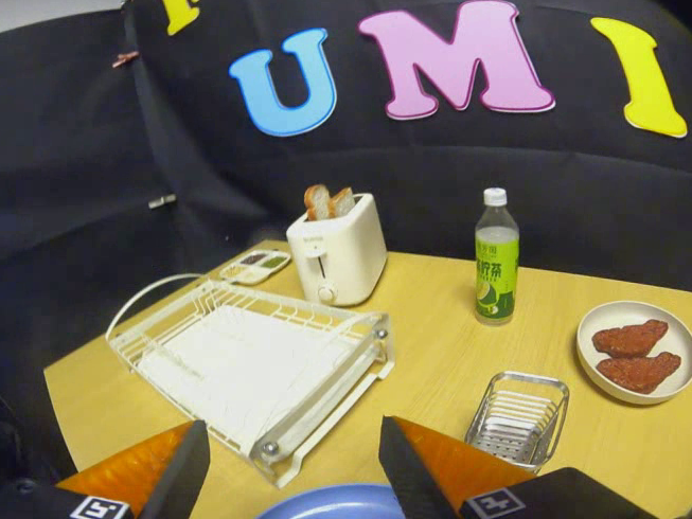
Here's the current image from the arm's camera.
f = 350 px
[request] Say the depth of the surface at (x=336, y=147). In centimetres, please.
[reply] 77.5
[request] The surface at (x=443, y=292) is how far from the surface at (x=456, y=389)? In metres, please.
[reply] 0.238
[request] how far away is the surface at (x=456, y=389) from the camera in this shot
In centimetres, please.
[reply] 36.4
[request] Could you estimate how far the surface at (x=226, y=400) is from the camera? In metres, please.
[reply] 0.403
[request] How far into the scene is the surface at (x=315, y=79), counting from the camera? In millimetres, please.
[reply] 703
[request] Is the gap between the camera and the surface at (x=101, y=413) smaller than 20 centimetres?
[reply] Nope.
